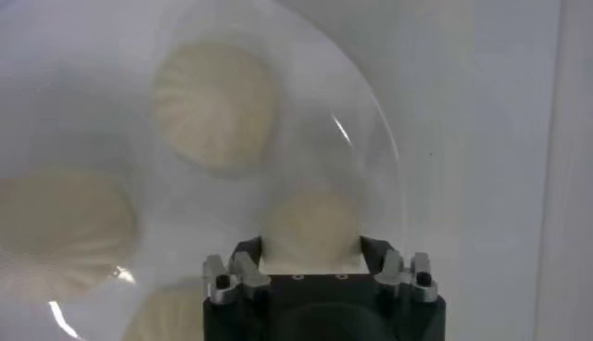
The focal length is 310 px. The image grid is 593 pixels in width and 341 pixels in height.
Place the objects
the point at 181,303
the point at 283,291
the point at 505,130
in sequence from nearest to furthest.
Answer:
the point at 283,291, the point at 181,303, the point at 505,130

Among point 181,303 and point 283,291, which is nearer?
point 283,291

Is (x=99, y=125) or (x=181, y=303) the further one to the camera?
(x=181, y=303)

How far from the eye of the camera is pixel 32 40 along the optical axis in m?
0.17

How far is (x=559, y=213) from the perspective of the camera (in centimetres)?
31.9

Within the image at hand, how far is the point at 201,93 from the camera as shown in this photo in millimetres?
209

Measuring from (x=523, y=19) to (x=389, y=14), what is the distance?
150mm

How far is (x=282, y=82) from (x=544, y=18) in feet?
0.94

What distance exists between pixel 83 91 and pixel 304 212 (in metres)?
0.17

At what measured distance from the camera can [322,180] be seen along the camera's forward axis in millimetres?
239

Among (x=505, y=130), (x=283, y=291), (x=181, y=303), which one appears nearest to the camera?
(x=283, y=291)

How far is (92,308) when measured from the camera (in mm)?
199

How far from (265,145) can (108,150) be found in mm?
103

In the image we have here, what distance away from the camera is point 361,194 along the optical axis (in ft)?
0.81

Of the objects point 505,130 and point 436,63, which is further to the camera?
point 505,130

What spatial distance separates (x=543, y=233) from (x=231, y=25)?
0.36m

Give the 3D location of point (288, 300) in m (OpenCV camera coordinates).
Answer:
(-0.005, 0.059, 0.145)

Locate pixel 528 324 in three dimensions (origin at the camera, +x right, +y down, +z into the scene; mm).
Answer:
(248, 160, 326)

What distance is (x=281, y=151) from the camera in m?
0.23

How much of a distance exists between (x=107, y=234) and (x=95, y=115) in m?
0.08

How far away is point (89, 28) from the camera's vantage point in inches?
7.02

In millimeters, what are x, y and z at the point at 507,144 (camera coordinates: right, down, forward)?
(206, -32, 299)

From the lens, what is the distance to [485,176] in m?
0.29
